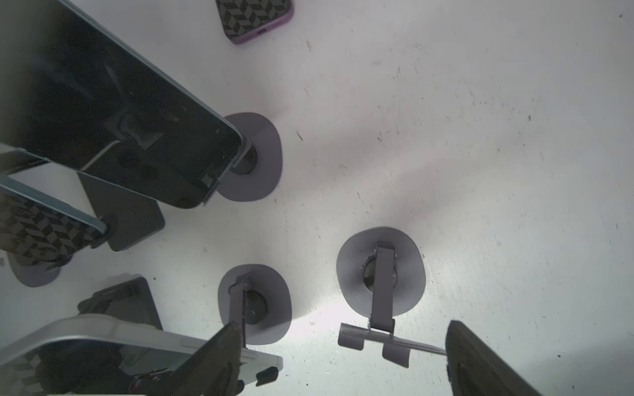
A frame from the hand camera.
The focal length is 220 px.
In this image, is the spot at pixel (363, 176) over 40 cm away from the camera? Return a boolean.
false
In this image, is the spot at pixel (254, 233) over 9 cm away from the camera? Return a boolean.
true
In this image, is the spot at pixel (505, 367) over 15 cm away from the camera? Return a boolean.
false
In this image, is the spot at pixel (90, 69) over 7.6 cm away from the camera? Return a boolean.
true
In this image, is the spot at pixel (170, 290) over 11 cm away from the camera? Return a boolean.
true
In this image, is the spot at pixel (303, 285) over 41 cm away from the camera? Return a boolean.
false
